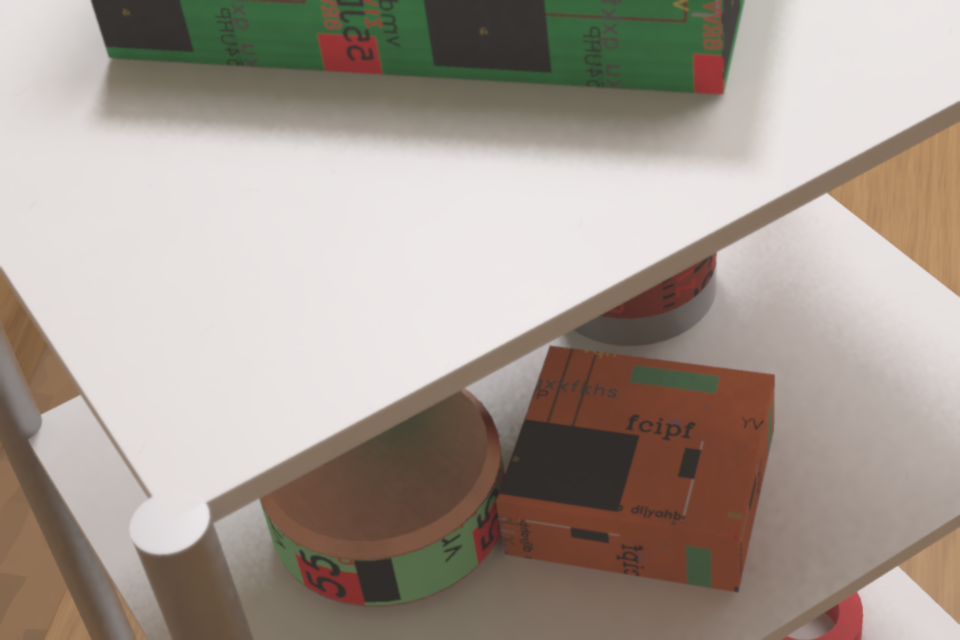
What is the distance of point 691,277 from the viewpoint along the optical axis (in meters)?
0.660

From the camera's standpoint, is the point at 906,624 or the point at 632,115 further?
the point at 906,624

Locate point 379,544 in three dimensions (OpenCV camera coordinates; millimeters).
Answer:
(-33, 73, 578)

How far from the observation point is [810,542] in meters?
0.601

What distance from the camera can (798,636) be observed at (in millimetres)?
799

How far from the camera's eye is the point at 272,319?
43.2 centimetres

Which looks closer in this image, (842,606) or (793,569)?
(793,569)

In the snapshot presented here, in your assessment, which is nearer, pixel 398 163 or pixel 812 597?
pixel 398 163

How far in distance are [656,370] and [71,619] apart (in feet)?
1.230

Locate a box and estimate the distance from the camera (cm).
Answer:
(639, 467), 59.2 cm

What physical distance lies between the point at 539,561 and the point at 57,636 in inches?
13.37

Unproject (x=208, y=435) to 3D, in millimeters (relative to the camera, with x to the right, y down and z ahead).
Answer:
(-63, 27, 408)

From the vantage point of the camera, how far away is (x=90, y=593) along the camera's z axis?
2.440 feet

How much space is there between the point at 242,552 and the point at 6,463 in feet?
4.262

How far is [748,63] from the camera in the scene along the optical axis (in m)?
0.483

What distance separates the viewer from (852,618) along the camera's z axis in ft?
2.559

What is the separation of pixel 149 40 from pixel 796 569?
0.898 feet

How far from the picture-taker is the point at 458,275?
1.431ft
